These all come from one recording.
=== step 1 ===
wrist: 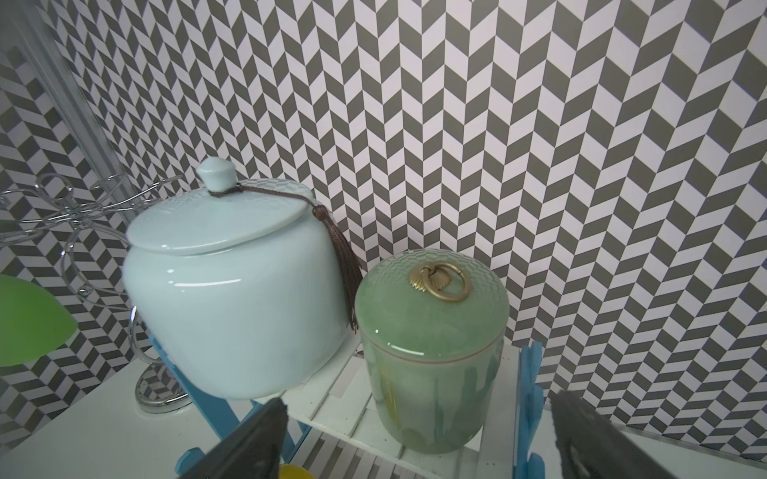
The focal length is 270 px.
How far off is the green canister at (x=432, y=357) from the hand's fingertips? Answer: Measured at the fingertips, my distance to the green canister at (x=432, y=357) is 0.023 m.
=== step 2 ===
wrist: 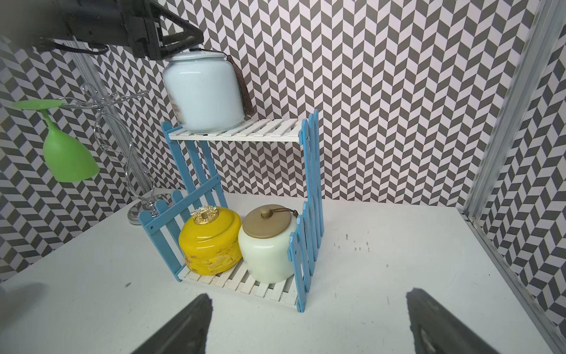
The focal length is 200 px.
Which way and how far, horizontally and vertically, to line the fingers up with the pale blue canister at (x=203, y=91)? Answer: Depth aside, aligning with the pale blue canister at (x=203, y=91) needs a move of 0.157 m left and 0.071 m up.
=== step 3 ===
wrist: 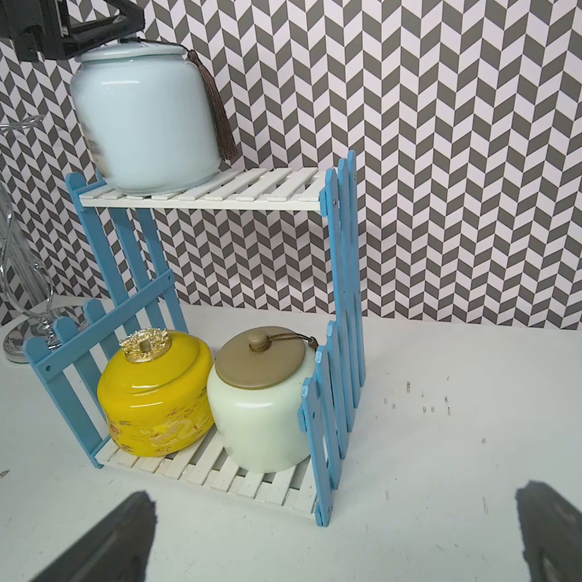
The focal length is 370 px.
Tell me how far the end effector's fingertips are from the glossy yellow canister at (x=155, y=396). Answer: The Euclidean distance from the gripper fingertips to the glossy yellow canister at (x=155, y=396) is 0.343 m.
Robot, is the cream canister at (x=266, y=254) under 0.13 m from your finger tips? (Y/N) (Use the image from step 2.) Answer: N.
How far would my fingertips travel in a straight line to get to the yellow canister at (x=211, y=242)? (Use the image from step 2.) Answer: The gap between the jaw tips and the yellow canister at (x=211, y=242) is about 0.343 m.
